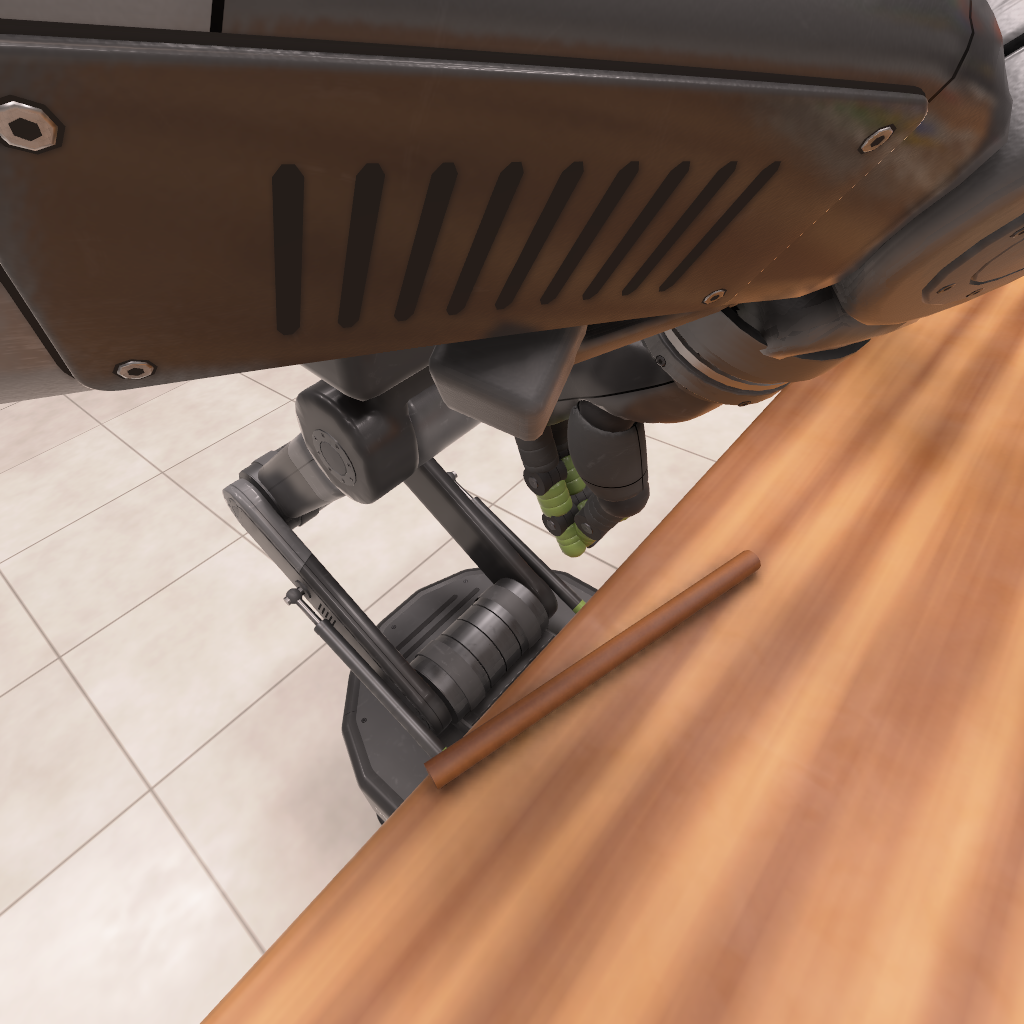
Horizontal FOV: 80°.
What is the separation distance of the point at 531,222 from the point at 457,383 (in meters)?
0.04

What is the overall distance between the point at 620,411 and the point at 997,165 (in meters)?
0.12

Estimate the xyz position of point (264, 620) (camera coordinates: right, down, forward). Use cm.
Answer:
(-59.7, 26.2, 146.0)

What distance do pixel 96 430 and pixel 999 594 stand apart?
8.491 ft

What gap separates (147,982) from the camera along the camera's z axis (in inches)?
37.20

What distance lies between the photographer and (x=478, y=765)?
0.35m

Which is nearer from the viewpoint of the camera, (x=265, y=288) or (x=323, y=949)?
(x=265, y=288)

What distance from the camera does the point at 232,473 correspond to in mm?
1917

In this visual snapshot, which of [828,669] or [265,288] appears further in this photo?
[828,669]

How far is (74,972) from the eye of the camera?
0.96 metres

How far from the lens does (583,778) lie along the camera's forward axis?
0.34 metres

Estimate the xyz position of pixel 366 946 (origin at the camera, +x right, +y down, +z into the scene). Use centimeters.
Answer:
(-6.9, 20.7, 28.8)

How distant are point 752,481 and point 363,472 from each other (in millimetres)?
346

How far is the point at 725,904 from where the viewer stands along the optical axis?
28.7 cm

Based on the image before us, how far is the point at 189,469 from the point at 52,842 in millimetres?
1140

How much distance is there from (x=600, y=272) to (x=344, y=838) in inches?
47.45

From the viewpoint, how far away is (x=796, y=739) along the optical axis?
341 mm

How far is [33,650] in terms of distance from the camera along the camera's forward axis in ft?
4.80

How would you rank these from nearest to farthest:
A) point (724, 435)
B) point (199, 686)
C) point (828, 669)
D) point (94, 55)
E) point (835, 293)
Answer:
point (94, 55)
point (835, 293)
point (828, 669)
point (199, 686)
point (724, 435)

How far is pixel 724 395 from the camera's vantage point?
184 mm

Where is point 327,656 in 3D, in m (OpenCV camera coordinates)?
(-0.416, 0.326, 1.365)

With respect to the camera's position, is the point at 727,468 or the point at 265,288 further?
the point at 727,468

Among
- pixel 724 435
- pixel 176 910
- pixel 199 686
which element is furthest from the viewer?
pixel 724 435
